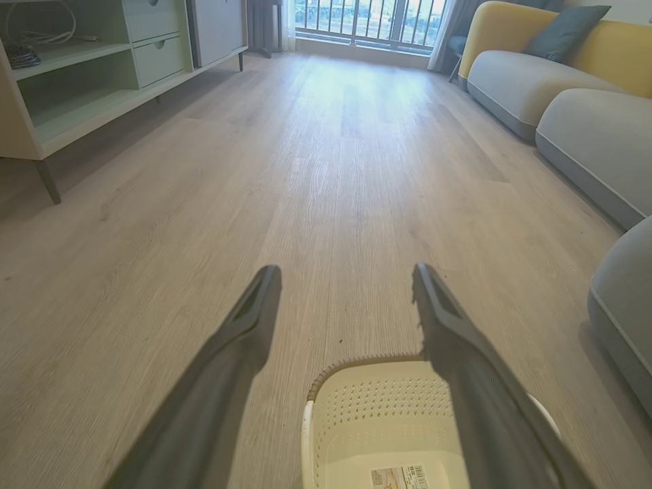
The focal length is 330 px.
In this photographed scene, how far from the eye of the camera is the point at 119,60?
1.150 m

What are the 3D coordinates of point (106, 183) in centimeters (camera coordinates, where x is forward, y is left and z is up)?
(106.9, 67.9, 19.0)

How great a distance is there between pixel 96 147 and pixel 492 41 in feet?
9.243

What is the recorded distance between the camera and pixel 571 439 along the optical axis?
0.524m

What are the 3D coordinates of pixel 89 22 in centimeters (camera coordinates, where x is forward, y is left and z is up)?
(108.0, 76.8, 72.4)

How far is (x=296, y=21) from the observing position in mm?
3402

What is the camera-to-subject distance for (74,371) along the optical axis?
1.950 feet

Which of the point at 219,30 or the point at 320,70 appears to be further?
the point at 320,70

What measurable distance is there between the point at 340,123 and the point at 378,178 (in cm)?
62.9

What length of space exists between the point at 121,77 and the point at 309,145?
71.3 centimetres

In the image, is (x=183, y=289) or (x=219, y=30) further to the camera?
(x=219, y=30)

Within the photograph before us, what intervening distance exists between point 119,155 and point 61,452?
3.327 feet

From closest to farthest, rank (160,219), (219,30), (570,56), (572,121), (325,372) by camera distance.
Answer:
(325,372), (160,219), (572,121), (219,30), (570,56)

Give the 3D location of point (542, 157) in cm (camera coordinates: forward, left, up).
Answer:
(159.9, -111.8, 45.3)

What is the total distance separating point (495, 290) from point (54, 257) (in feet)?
3.481

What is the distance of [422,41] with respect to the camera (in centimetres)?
355.0

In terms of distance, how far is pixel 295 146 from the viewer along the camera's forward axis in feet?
4.663

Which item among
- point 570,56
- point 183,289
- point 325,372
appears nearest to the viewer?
point 325,372

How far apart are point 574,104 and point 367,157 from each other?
0.967 metres

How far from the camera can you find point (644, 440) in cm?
52.4

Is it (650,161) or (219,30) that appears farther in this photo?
(219,30)

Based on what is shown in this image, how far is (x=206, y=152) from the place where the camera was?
4.266 ft

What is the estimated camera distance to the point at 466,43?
2.916m
